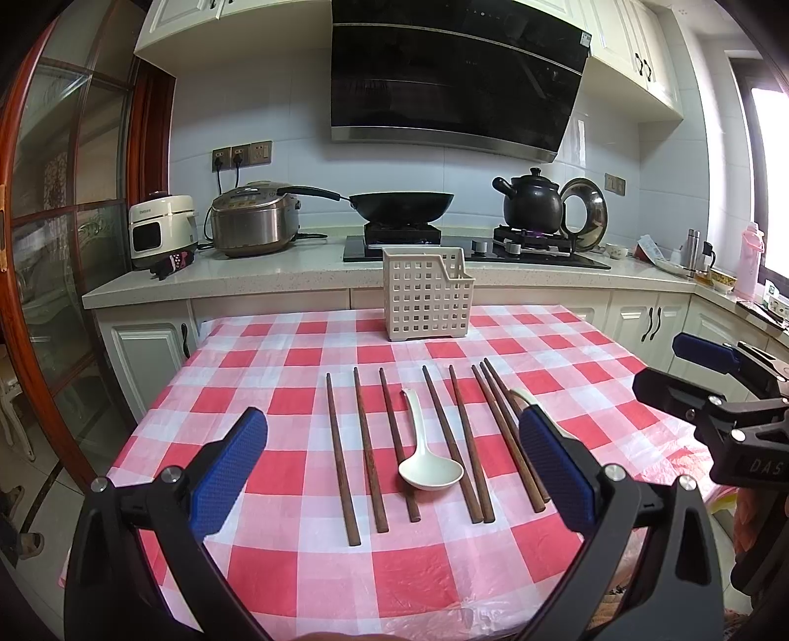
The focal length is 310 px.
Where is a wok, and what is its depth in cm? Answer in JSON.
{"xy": [400, 205], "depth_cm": 76.2}
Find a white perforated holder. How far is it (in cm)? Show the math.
Pixel: (427, 301)
Opposite edges: (383, 294), (474, 291)
Apparent size = sqrt((474 - 383)**2 + (294 - 291)**2) = 91 px
True size ~ 15.3 cm
Distance = focal length * true size / apparent size = 310 * 15.3 / 91 = 52.1 cm
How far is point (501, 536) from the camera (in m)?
0.189
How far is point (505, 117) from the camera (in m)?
0.875
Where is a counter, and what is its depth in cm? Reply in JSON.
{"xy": [247, 276], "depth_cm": 57.6}
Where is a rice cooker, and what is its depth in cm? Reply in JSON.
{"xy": [254, 225], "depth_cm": 73.5}
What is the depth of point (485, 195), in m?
1.153
